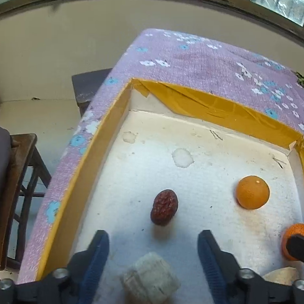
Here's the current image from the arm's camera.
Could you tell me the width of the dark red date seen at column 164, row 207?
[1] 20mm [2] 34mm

[1] 20mm

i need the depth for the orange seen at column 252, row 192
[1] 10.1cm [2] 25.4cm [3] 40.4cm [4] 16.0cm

[4] 16.0cm

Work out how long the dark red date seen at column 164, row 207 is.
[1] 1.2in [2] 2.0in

[1] 1.2in

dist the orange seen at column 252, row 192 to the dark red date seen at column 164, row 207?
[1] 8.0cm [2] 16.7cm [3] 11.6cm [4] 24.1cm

[1] 8.0cm

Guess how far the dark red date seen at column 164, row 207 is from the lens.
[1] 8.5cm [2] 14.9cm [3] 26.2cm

[2] 14.9cm

